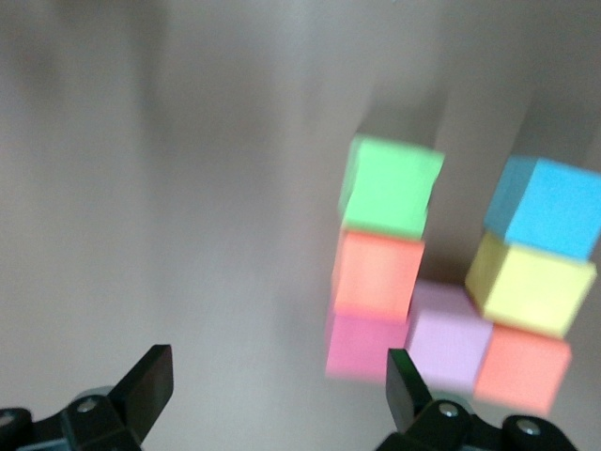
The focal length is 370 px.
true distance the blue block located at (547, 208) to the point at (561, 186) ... 0.7 inches
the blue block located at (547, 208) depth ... 10.1 inches
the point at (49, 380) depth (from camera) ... 15.4 inches
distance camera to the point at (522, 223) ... 10.3 inches
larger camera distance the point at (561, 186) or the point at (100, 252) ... The point at (100, 252)
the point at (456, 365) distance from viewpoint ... 11.4 inches
